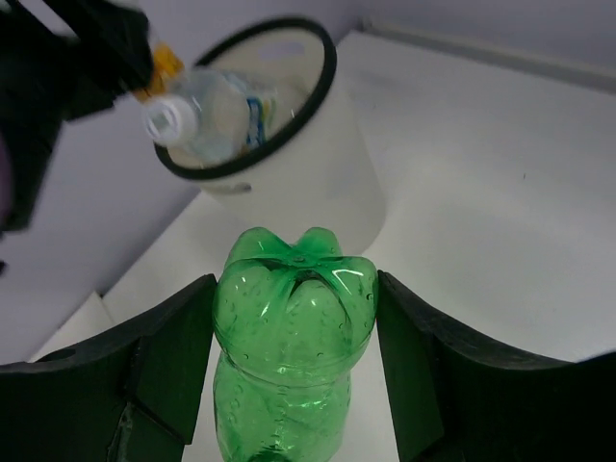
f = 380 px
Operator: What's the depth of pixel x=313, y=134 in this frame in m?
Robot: 0.306 m
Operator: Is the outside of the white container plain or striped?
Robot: Plain
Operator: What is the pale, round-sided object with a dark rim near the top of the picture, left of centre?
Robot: It is a white bin or bucket with things inside it.
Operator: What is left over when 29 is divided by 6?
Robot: A remainder of 5
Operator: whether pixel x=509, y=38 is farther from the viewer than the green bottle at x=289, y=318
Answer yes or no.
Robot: Yes
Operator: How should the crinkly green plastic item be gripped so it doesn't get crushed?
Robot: Gently, with a light squeeze
